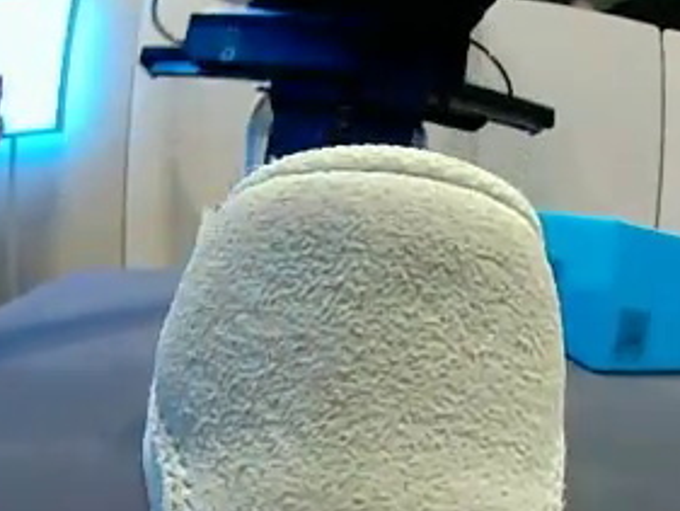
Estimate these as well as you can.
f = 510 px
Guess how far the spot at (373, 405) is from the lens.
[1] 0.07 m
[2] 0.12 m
1
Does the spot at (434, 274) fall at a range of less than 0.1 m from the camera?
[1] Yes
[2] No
1
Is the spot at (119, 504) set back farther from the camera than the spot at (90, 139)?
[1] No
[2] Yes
1
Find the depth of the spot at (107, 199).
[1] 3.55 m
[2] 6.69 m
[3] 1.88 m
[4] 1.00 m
3
